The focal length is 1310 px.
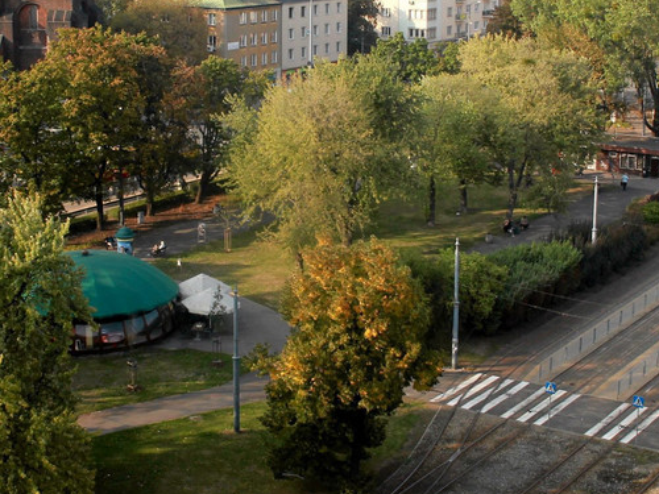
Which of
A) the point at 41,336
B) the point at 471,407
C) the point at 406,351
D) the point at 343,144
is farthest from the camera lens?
the point at 343,144

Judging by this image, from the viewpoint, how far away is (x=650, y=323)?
53.3m

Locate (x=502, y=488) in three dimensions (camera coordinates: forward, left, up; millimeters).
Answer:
(37807, -4980, -6936)

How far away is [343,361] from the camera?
115 feet

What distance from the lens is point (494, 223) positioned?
68120 mm

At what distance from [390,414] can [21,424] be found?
12390mm

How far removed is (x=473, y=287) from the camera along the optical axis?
49656 mm

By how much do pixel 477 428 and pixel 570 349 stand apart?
29.9 feet

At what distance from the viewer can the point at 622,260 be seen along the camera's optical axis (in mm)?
60030

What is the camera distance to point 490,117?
6485 cm

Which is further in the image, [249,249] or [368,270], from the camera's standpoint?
[249,249]

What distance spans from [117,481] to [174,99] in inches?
1263

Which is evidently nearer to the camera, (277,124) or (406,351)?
(406,351)

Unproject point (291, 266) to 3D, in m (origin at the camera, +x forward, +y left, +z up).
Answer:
(57.94, 1.66, -0.87)

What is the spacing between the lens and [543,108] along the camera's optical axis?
216 feet

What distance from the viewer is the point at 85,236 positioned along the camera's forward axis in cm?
6524

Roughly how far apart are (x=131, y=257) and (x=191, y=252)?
9.67 metres

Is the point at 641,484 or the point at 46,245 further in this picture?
the point at 641,484

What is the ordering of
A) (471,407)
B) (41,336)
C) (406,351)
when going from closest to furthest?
(41,336) < (406,351) < (471,407)

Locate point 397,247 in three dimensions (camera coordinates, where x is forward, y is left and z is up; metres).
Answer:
(62.04, -3.20, 0.00)

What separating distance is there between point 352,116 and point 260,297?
8.63 metres

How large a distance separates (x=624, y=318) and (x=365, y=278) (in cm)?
2123

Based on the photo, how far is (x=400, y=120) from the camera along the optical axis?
61.0 metres
